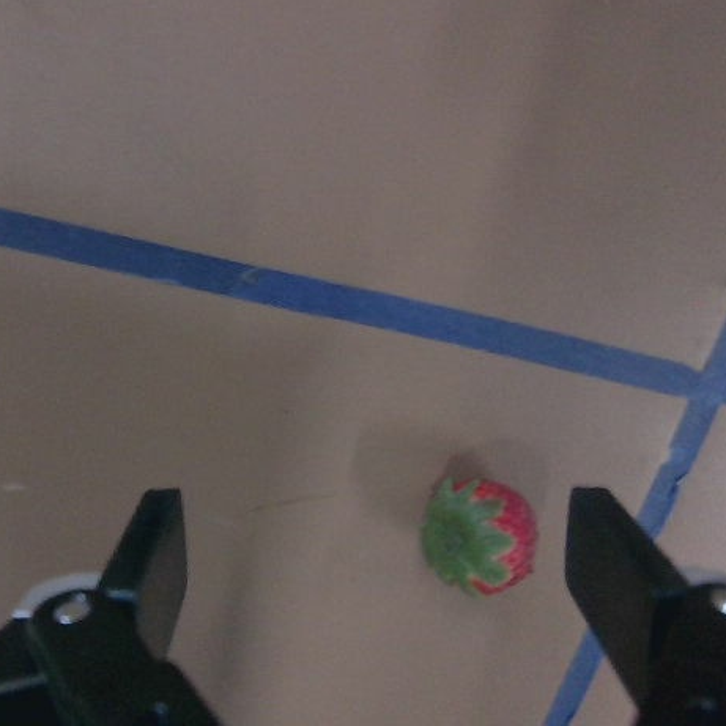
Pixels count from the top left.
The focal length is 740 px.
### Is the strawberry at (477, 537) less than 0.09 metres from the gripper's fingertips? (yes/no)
Yes.

